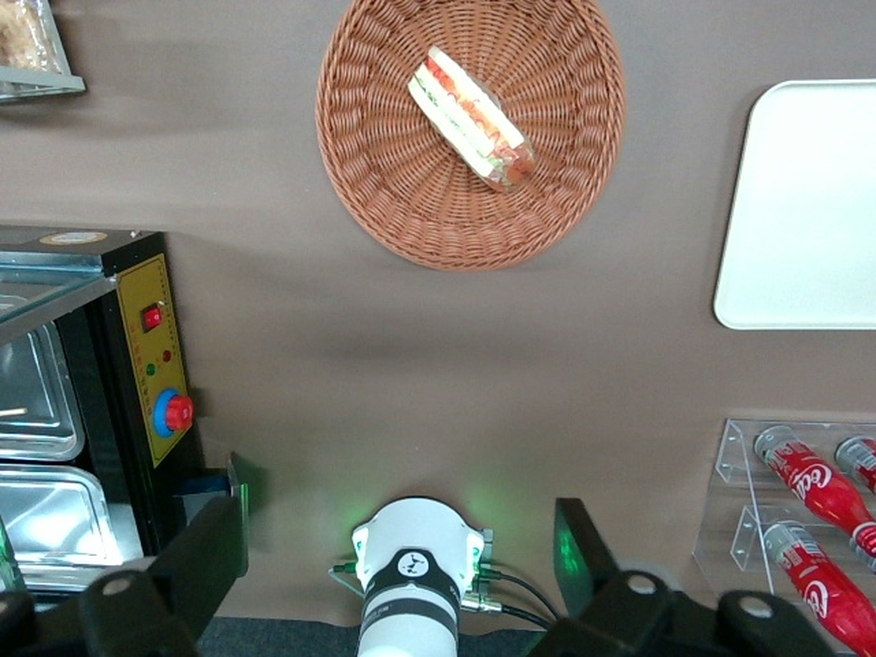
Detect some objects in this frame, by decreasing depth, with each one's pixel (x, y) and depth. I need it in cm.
clear acrylic rack: [745, 498], 72.6 cm
silver metal tray: [52, 515], 61.5 cm
white rectangular tray: [800, 253], 59.4 cm
red soda bottle: [823, 490], 59.1 cm
silver metal tray: [40, 419], 56.3 cm
black and yellow oven: [99, 441], 56.0 cm
red soda bottle: [836, 602], 53.0 cm
round wicker basket: [555, 67], 52.0 cm
packaged bread: [474, 122], 46.0 cm

